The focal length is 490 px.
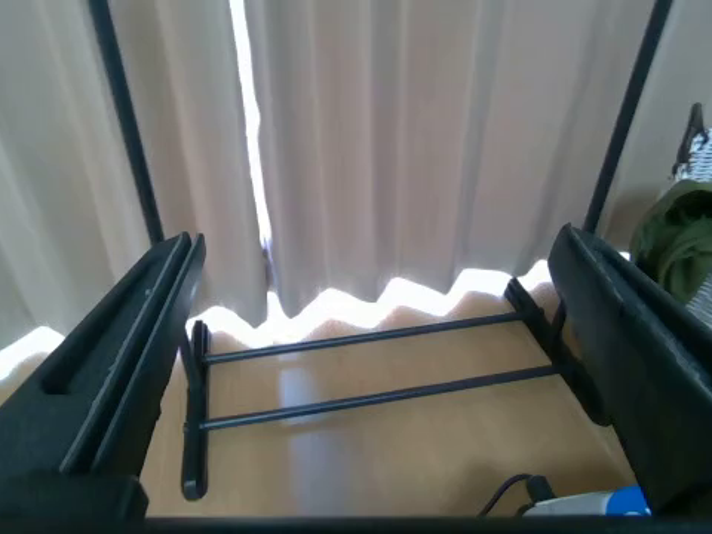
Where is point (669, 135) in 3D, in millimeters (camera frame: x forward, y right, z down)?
(1049, 664, -279)

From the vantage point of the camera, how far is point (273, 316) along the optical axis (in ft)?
3.60

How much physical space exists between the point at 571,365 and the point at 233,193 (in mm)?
746

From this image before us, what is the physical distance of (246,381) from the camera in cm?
97.9

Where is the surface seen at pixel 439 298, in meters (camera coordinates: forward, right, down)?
(1.157, 0.195, 0.073)

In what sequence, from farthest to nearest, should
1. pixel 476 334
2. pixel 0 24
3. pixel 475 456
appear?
pixel 476 334 > pixel 475 456 > pixel 0 24

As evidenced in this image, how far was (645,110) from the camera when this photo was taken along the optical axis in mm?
998

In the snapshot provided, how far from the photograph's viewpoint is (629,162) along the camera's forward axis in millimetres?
1066

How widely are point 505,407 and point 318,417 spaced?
0.36 meters

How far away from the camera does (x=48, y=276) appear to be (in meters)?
0.94

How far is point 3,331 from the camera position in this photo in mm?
1022

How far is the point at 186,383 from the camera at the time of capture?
970mm

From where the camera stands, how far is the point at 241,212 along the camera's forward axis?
0.93 meters

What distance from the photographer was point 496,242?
1.13 metres

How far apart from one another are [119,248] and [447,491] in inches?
29.97

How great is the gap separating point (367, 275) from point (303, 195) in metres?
0.25

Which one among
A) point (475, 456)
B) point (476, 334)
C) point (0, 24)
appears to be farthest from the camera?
point (476, 334)

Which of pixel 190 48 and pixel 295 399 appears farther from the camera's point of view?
pixel 295 399

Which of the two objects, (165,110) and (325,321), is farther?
(325,321)

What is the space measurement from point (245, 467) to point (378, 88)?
70.0cm

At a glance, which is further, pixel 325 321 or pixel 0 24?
pixel 325 321

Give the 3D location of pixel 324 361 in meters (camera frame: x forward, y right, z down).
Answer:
(1.024, -0.069, 0.196)

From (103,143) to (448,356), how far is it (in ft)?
2.54
